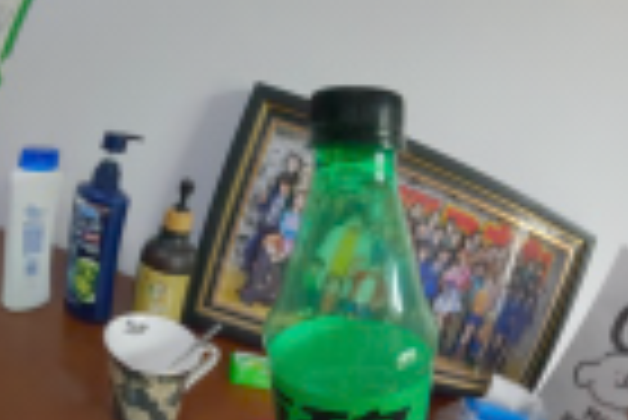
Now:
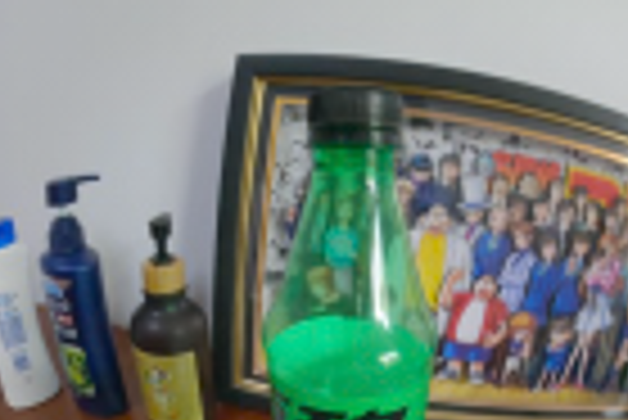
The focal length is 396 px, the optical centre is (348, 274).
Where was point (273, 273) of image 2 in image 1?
[239, 235]
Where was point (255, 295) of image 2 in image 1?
[226, 250]
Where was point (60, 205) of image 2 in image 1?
[110, 151]
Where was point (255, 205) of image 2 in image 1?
[242, 187]
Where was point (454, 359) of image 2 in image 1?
hidden
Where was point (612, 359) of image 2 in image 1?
[458, 335]
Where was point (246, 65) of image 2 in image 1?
[260, 90]
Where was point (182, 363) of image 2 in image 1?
[179, 283]
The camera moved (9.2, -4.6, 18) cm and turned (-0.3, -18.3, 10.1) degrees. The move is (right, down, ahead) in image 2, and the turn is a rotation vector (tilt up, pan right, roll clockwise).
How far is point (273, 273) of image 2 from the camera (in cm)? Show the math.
Match in image 1: (239, 235)
Lens distortion: small
With the camera's turn undone = (239, 235) rotated by (0.3, 18.3, -10.1) degrees = (362, 242)
Parallax in x = 362 - 273 = 89 px
Pixels from centre = 362 - 348 = 14 px
Depth = (focal length * move right - pixels from centre * move ahead) / parallax = (396 * 9.2 - 14 * 18) / 89 = (3643.2 - 252) / 89 = 3391.2 / 89 = 38.1 cm
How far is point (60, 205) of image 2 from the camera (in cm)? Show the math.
Match in image 1: (110, 151)
Lens distortion: too large to triangulate
Depth by eye ~ 27.0 cm
